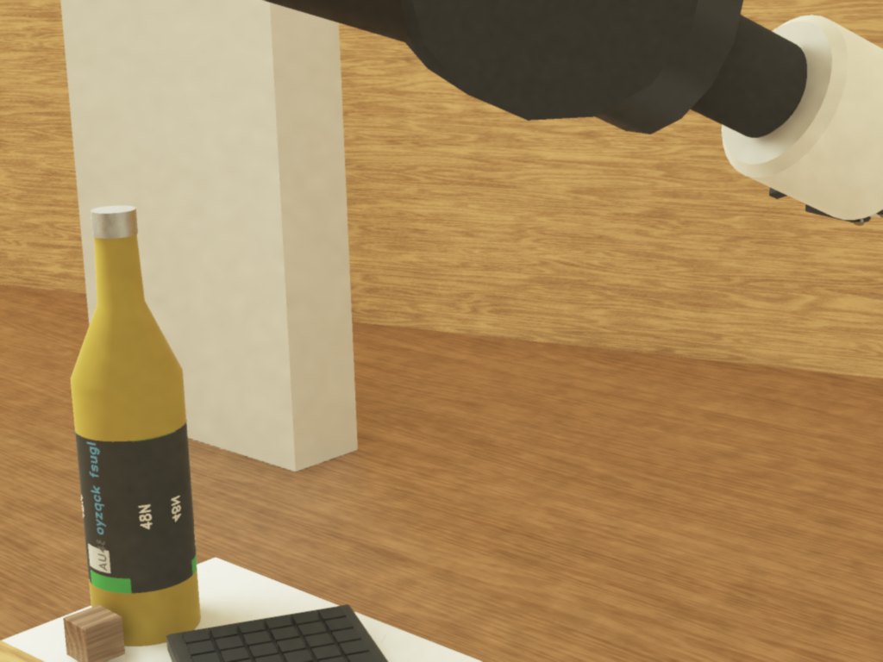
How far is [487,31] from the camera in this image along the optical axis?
0.510 metres

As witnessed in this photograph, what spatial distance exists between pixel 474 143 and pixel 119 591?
10.566 feet

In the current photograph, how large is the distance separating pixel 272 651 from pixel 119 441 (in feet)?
0.568

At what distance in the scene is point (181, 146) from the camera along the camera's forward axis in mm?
3299

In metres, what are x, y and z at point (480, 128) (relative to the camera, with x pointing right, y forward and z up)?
(0.106, 4.176, 0.547)

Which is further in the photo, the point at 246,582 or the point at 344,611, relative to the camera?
the point at 246,582

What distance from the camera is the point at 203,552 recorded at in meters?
2.853

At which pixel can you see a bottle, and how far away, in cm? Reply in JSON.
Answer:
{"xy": [134, 450], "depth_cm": 103.8}

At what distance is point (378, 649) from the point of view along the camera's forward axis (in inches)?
40.18

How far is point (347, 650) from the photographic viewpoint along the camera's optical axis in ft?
3.327

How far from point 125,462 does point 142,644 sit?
134 millimetres

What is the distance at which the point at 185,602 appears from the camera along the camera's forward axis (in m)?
1.085

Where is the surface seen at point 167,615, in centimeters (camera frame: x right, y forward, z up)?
(-19.0, 107.5, -19.8)

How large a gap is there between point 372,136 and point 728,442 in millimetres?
1496

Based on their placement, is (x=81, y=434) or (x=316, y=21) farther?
(x=316, y=21)

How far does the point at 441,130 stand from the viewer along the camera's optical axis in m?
4.233

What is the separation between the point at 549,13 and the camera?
51.1 cm

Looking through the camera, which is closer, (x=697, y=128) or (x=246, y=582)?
(x=246, y=582)
